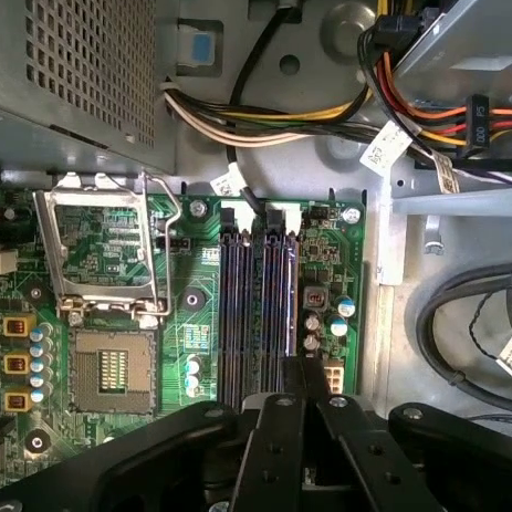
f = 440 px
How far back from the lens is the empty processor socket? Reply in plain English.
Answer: Somewhere near 21.1cm.
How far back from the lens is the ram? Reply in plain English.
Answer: Somewhere near 19.8cm.
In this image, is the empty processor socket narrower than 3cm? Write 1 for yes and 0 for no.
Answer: 0
